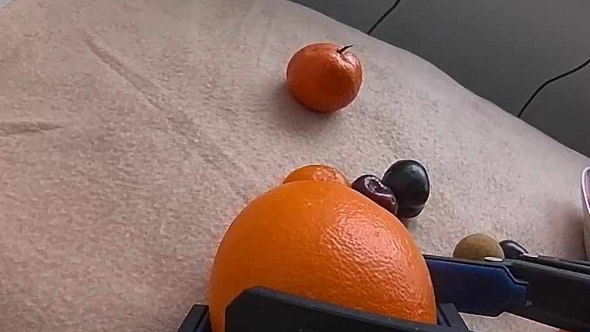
Query: 7 cm wide hole, the tangerine at (323, 73) pass or not
Answer yes or no.
Result: yes
Query: what is distance of the tangerine at (323, 73) to the camera
(in cm) Round it. Digits only.
Result: 20
